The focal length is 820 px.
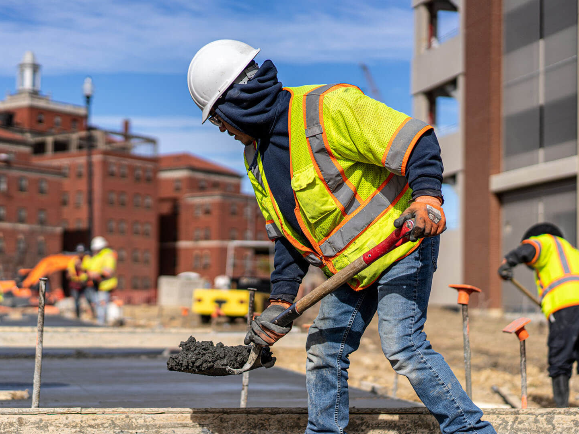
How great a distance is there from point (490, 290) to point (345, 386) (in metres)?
30.2

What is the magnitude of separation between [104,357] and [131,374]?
2.02 m

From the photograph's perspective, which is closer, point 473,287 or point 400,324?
point 400,324

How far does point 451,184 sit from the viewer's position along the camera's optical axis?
36946 mm

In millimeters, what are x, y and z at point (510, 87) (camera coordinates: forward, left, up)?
(31379, -8290, 4896)

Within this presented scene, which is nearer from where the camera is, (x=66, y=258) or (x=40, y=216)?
(x=66, y=258)

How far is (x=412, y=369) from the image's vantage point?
357 cm

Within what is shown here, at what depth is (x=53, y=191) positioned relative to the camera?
7629 centimetres

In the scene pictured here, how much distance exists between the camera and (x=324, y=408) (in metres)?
3.81

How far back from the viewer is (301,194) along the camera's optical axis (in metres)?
3.69

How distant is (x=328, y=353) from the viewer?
3840 mm

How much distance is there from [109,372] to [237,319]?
1447 cm

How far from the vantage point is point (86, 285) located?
20.0m

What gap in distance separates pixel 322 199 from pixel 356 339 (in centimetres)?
71

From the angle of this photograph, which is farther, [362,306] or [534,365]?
[534,365]

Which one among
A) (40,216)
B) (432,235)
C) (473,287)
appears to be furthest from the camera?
(40,216)

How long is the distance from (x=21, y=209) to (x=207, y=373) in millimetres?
72192

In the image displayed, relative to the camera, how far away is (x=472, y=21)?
33.8m

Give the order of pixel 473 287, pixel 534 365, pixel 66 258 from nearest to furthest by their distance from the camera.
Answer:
pixel 473 287 → pixel 534 365 → pixel 66 258

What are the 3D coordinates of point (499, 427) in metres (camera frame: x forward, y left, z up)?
(4.20, -1.06, -1.06)

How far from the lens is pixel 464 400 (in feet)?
11.7

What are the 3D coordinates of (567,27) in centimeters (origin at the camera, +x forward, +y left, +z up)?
(2739, -908, 622)

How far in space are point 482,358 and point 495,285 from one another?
18763mm
